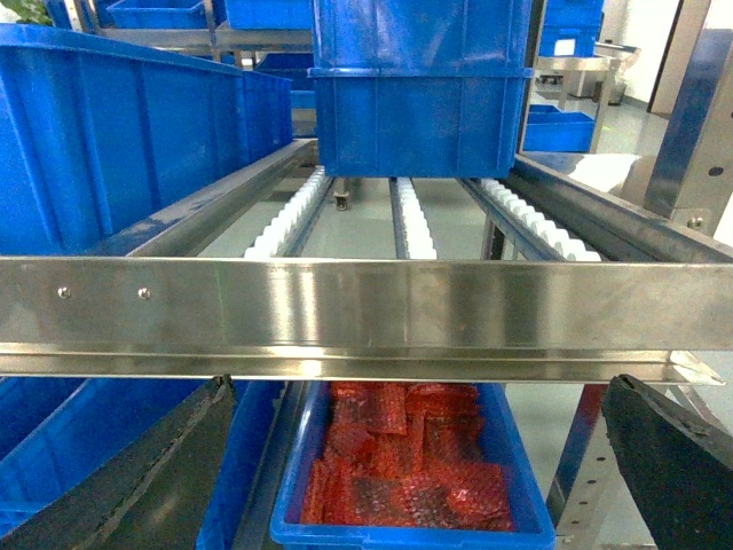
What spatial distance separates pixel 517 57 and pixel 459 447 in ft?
2.17

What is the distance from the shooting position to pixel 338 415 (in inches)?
34.91

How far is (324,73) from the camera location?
720mm

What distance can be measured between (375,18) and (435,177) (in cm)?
25.9

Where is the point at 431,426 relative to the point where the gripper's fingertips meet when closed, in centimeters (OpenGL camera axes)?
(9.6, -24.8, -77.6)

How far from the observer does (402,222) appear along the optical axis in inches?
22.09

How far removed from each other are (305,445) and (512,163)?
574mm

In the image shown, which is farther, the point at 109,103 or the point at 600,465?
the point at 600,465

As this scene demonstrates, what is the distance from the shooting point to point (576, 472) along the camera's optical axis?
63.2 centimetres

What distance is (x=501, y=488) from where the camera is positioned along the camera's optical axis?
70.2 centimetres

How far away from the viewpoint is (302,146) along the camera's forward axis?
3.425 feet

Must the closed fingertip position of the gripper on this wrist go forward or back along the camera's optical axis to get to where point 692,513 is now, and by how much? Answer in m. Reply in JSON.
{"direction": "back", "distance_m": 0.025}

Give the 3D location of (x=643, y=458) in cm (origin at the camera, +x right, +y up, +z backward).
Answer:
(5.1, -3.3, -8.7)

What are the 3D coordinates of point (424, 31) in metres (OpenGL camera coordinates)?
(0.074, 0.386, -0.698)

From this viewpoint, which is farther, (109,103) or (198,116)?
(198,116)

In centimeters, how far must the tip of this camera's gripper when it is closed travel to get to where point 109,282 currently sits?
30.1

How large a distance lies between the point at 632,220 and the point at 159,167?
0.49 meters

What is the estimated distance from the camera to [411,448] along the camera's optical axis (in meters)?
0.80

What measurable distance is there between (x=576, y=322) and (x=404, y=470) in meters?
0.51

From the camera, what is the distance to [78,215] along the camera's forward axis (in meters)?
0.37

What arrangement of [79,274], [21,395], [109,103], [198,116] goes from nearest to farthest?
1. [79,274]
2. [109,103]
3. [198,116]
4. [21,395]

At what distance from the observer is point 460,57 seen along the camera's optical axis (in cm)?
70.8

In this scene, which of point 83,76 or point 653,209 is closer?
point 83,76

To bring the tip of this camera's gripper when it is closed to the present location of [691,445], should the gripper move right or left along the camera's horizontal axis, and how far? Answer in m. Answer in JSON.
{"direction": "right", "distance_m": 0.044}

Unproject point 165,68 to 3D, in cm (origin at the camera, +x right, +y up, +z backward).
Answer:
(-22.5, 23.3, -49.1)

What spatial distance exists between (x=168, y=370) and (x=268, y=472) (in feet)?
1.82

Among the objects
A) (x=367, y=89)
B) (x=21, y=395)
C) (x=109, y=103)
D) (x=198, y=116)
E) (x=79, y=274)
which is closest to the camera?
(x=79, y=274)
